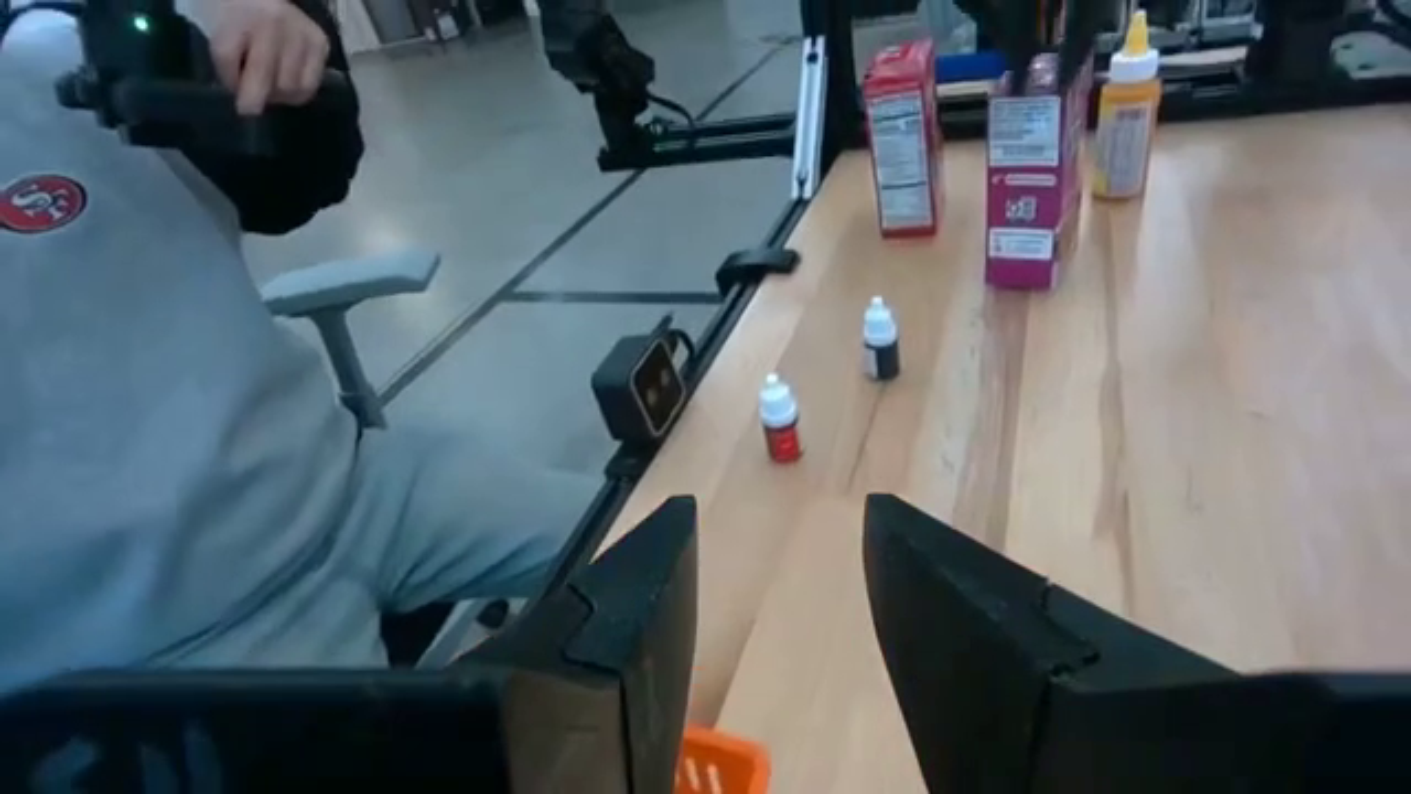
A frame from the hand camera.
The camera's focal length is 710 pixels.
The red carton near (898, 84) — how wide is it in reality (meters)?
0.048 meters

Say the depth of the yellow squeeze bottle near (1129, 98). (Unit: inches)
18.5 inches

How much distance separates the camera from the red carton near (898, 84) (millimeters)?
470 millimeters

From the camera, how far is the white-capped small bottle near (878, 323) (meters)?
0.390 meters

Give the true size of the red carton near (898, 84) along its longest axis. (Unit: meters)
0.128 meters

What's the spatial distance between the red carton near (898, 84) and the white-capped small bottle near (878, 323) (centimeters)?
18.8 centimeters

